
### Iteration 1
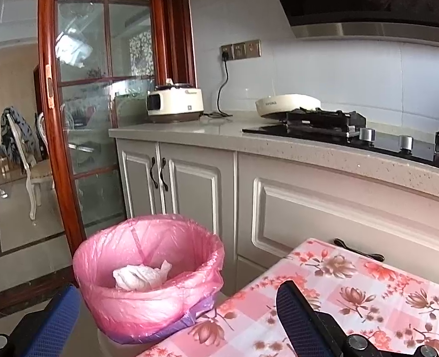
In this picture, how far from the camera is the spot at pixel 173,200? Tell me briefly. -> Somewhere near 1.030 m.
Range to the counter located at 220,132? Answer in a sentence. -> It's roughly 0.790 m from the lens.

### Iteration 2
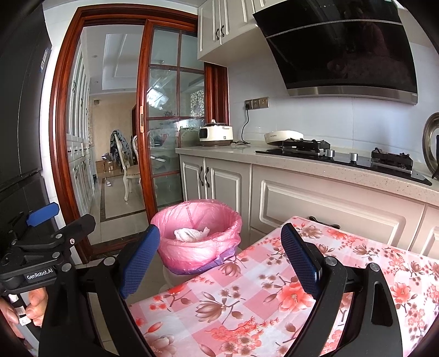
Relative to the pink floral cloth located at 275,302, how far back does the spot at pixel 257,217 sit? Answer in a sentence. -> The spot at pixel 257,217 is farther by 0.546 m.
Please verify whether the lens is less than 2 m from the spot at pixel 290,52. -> Yes
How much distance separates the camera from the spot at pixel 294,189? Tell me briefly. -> 0.610 m.
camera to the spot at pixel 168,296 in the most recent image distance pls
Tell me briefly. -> Close to 0.270 m.
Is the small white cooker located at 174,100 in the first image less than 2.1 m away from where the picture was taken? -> Yes
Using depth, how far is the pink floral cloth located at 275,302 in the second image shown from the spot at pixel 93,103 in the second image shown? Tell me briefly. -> About 5.968 m.
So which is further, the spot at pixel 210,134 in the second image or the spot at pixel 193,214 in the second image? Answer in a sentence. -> The spot at pixel 210,134 in the second image is further away.
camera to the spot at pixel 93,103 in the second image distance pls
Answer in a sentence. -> The camera is 3.727 m from the spot at pixel 93,103 in the second image.
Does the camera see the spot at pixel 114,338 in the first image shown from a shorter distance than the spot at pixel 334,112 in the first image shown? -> Yes
